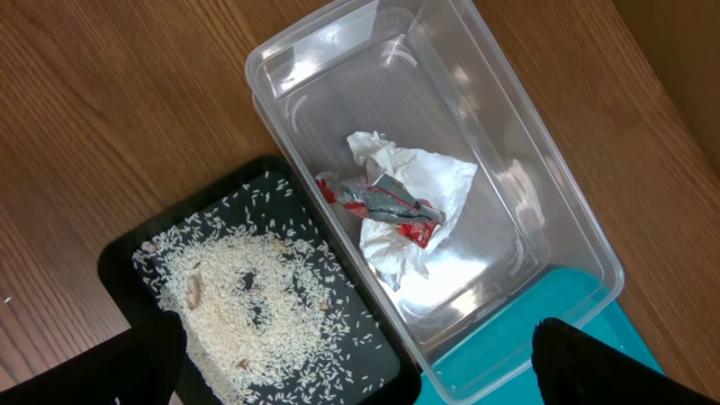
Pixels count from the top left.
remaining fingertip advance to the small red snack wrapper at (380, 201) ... 0.186 meters
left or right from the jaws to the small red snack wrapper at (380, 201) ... right
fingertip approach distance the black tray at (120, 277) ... 0.202 meters
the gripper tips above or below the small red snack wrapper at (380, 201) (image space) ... below
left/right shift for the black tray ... 0.224 meters left
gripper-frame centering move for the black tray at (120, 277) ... 0.224 meters left, 0.138 meters down
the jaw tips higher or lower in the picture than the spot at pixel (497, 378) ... higher
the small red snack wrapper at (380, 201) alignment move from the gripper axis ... 0.015 meters right, 0.052 meters down
